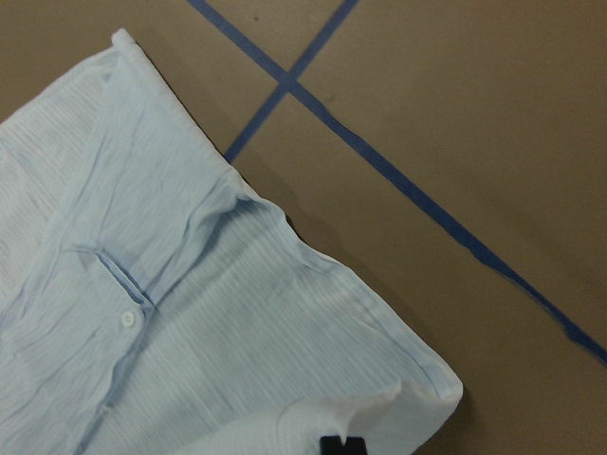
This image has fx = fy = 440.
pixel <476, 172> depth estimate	28.8 cm.
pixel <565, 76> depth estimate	27.5 cm.
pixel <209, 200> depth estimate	34.0 cm.
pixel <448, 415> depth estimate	27.4 cm.
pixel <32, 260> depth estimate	41.5 cm.
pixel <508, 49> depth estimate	28.7 cm.
